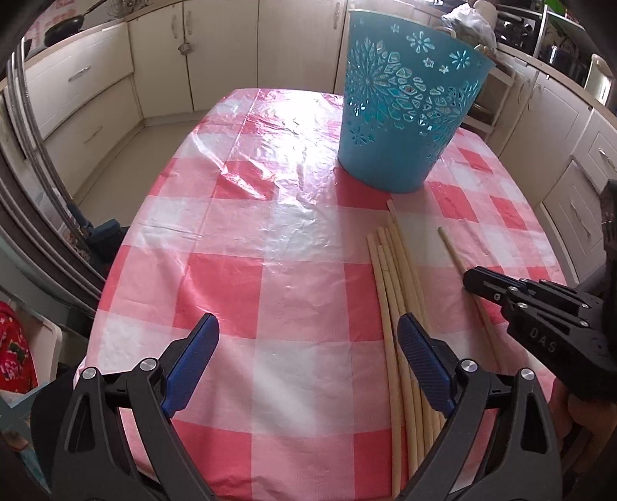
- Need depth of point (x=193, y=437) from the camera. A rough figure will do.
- ~3 in
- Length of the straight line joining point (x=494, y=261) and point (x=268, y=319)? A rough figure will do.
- ~8 in
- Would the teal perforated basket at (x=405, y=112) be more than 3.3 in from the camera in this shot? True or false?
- true
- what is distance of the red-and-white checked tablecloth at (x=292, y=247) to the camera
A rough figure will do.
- ~7 in
